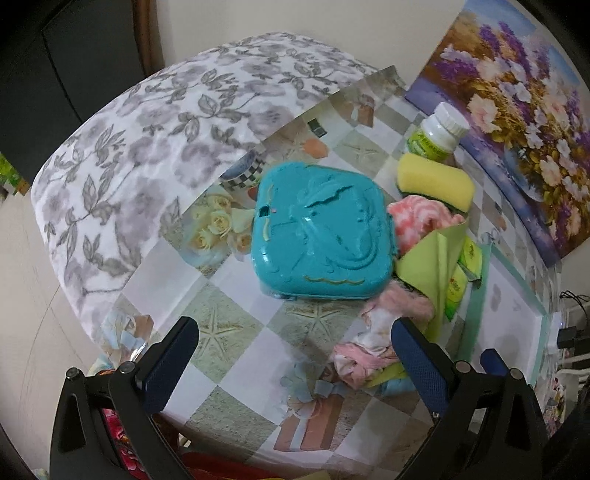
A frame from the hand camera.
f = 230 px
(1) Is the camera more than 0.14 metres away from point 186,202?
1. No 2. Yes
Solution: 2.
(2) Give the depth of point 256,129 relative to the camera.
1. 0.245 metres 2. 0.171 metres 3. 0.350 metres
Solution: 1.
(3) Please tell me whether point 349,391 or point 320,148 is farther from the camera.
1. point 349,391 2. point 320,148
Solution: 2.
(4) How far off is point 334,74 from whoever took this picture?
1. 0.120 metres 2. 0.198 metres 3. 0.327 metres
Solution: 3.
